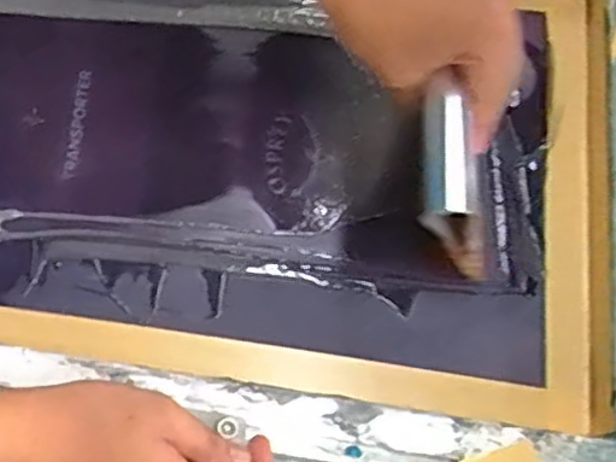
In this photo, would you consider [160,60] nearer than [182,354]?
No

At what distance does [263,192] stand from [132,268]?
10.5 cm

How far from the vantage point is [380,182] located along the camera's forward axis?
1.773ft

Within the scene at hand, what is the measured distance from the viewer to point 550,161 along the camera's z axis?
58.1 centimetres

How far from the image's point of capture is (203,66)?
0.56 m

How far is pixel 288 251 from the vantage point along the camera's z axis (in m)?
0.52

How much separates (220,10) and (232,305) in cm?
21.2

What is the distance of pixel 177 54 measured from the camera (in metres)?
0.56

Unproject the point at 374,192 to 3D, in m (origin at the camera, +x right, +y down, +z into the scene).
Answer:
(0.038, -0.025, 0.541)

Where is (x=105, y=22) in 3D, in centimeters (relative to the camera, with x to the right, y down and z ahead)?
(-14.8, -15.3, 54.8)

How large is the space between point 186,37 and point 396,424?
30.2 centimetres

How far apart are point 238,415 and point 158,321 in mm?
81

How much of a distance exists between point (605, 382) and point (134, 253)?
0.29m

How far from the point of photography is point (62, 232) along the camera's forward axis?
490 millimetres

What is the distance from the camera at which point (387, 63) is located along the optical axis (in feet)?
1.44

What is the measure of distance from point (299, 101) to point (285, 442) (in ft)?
0.76

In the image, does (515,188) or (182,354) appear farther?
(515,188)

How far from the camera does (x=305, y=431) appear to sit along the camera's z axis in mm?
471

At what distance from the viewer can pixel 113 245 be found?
0.49 meters

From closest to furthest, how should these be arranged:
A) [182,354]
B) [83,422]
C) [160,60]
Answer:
[83,422] < [182,354] < [160,60]

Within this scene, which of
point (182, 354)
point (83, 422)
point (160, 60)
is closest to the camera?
point (83, 422)

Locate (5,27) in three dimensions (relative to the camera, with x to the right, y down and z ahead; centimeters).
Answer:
(-21.7, -14.9, 52.5)
